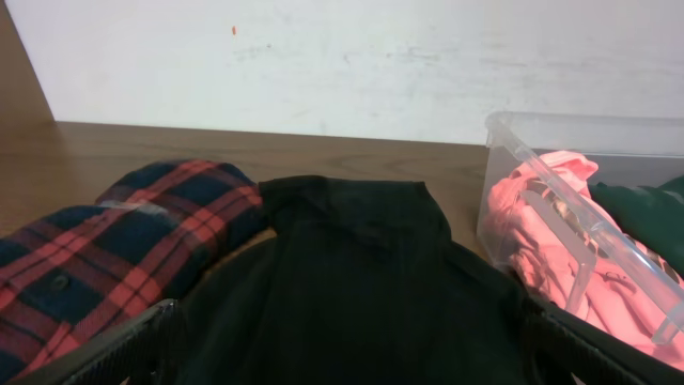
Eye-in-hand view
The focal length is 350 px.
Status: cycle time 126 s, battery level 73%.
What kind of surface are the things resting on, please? They are resting on a brown surface that looks like wood.
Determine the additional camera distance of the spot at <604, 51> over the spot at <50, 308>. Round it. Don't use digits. Twenty-nine centimetres
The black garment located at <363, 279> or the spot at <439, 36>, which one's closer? The black garment located at <363, 279>
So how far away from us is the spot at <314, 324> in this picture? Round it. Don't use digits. Twenty-four centimetres
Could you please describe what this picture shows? The picture shows a plaid cloth item, a black piece of clothing and a clear plastic bin holding pink and dark green fabric, with parts of a dark gripper at the lower edge.
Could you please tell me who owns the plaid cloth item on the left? I'm sorry, but the photo can't tell me who owns it.
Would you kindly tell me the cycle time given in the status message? The cycle time given is 126 s.
